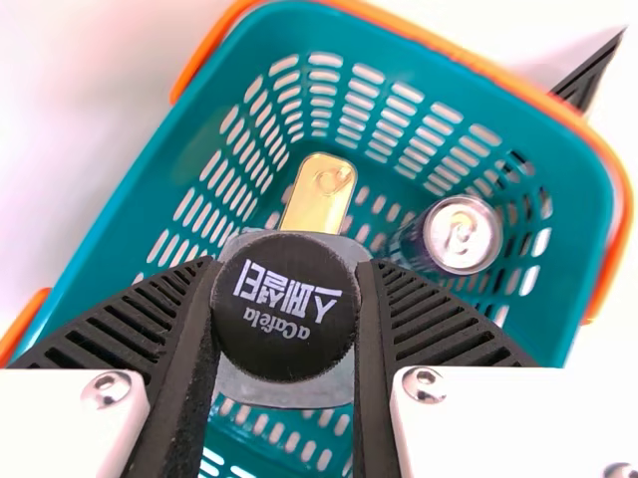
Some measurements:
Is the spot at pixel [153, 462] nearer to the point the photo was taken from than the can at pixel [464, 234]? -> yes
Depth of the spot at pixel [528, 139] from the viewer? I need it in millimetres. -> 276 mm, roughly.
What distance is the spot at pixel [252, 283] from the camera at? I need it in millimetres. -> I'd say 100 mm.
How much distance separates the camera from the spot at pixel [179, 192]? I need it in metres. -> Around 0.258 m.
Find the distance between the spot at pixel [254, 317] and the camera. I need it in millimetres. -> Somewhere near 99 mm.
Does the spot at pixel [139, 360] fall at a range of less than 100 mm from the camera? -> yes
